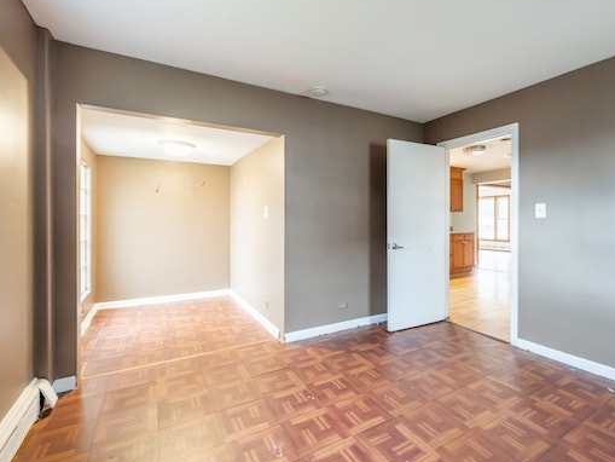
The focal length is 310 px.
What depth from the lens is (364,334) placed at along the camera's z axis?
3.29 meters

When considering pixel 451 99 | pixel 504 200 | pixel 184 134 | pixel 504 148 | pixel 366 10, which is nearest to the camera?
pixel 366 10

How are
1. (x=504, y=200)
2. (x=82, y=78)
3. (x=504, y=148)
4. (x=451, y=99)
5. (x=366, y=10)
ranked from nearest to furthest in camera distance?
(x=366, y=10), (x=82, y=78), (x=451, y=99), (x=504, y=148), (x=504, y=200)

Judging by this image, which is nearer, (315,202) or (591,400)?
(591,400)

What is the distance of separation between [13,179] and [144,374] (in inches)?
64.9

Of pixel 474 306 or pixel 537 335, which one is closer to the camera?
pixel 537 335

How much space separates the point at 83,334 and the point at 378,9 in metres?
4.14

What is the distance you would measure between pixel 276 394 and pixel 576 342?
243 centimetres

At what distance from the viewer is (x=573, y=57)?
83.3 inches

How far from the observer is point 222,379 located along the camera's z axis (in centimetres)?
251

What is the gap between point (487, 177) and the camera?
6981 millimetres

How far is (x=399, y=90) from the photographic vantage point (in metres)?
2.86

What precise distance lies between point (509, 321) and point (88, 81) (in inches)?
184

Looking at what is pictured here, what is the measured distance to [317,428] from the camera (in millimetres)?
1845

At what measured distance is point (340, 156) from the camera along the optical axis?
3329 mm

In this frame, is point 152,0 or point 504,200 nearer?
point 152,0

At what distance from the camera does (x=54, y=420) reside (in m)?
2.09

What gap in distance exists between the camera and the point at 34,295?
2.23m

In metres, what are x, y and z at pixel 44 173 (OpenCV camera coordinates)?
(-1.71, -0.38, 2.22)

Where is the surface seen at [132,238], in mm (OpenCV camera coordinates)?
(-2539, 103, 4879)

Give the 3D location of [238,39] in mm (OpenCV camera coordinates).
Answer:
(-459, -1318, 2155)

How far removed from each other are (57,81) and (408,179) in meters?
3.07

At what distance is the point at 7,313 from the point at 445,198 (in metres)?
3.78
